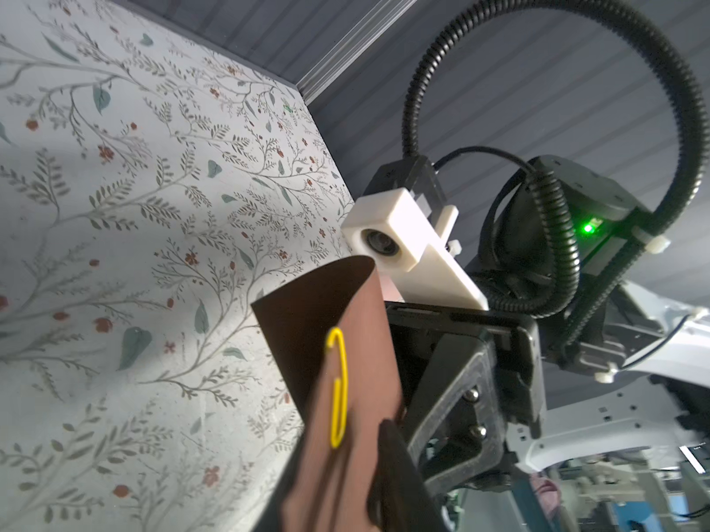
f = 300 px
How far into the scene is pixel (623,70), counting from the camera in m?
0.551
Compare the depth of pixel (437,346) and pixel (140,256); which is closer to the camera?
pixel (437,346)
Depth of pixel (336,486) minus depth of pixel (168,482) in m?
-0.129
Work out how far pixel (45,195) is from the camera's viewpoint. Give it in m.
0.216
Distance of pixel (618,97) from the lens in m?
0.561
